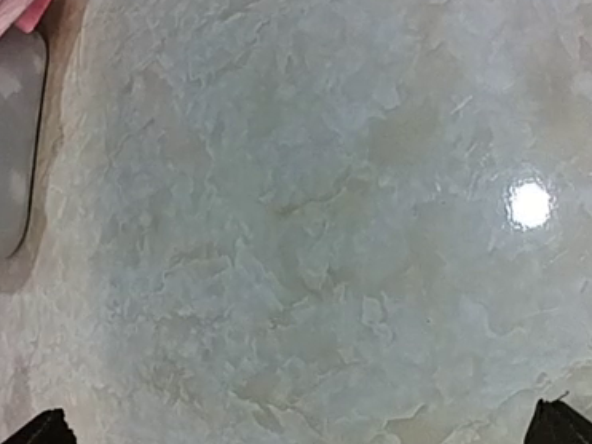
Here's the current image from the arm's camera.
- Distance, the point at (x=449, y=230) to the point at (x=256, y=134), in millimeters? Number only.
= 162
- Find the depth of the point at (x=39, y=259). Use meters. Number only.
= 0.578
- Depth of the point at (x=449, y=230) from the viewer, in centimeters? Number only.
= 29.8
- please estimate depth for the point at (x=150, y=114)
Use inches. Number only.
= 18.5
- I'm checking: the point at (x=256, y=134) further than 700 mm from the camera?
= no
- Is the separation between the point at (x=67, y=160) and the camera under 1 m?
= yes
